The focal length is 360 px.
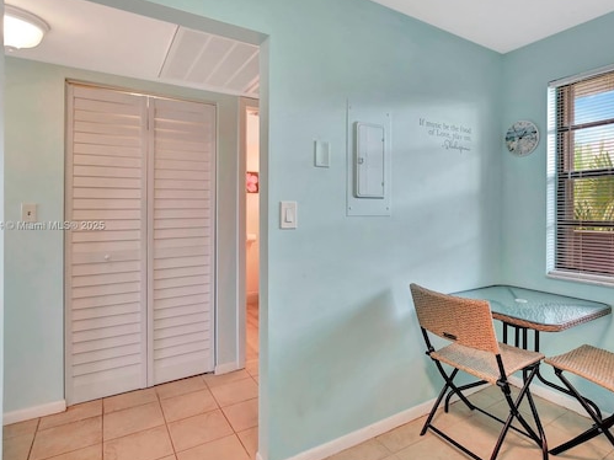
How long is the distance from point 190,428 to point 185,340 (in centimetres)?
75

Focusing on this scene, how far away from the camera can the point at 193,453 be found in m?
1.92

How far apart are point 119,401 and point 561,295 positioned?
2.91 meters

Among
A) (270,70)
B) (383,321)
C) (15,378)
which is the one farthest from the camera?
(15,378)

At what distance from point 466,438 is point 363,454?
0.57 m

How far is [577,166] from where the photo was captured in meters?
2.10

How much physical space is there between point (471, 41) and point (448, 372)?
216 centimetres

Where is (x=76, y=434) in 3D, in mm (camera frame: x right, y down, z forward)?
(-1259, 1131, 2157)

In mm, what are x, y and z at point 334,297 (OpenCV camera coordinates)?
(143, 336, 1828)

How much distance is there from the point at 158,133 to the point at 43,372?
165cm

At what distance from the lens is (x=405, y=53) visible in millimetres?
2022

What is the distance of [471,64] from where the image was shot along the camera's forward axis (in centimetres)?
231

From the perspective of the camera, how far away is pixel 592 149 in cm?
202

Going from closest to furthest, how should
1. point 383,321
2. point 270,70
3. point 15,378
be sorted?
point 270,70 < point 383,321 < point 15,378

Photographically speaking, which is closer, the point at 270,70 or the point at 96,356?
the point at 270,70

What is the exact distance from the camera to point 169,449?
1.97 metres

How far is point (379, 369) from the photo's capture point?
77.6 inches

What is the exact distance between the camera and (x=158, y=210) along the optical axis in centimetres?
266

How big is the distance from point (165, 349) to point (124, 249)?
2.56 ft

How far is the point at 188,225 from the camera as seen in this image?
9.06 ft

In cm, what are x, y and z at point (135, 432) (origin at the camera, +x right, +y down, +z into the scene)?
(-94, 113, 215)

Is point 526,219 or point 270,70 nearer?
point 270,70

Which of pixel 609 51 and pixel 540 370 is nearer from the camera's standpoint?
pixel 609 51
